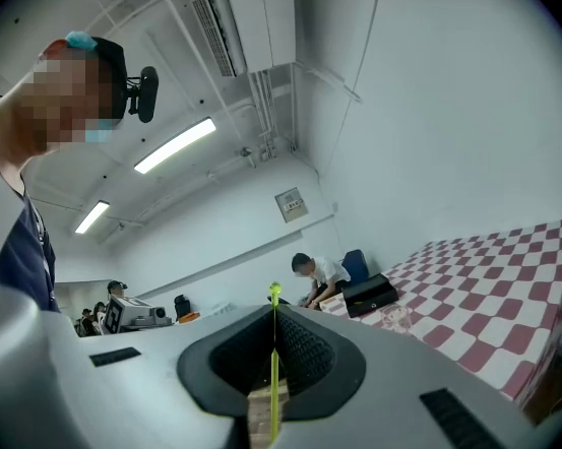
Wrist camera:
<question>depth from camera for the spot at (249, 282)
Use centimeters.</question>
<answer>The depth at the spot at (249, 282) is 273 cm.</answer>
<question>Depth reading at the spot at (136, 228) (centimeters)?</question>
<answer>The spot at (136, 228) is at a depth of 300 cm.</answer>
<question>Let me know the depth of the spot at (332, 118). Use centimeters.</question>
<answer>The spot at (332, 118) has a depth from the camera of 151 cm.</answer>
<question>Estimate depth: the spot at (324, 165). Use centimeters.</question>
<answer>Seen from the camera, the spot at (324, 165) lies at a depth of 236 cm.</answer>
<question>Give the depth of the spot at (303, 144) relative to the camera. Use centimeters.</question>
<answer>From the look of it, the spot at (303, 144) is 276 cm from the camera.</answer>
<question>What distance is the spot at (225, 222) from the camera at (centimeters)?</question>
<answer>The range from the camera to the spot at (225, 222) is 285 cm.</answer>
<question>Compute the depth of the spot at (234, 234) in camera coordinates. Use centimeters.</question>
<answer>Measured from the camera, the spot at (234, 234) is 282 cm away.</answer>
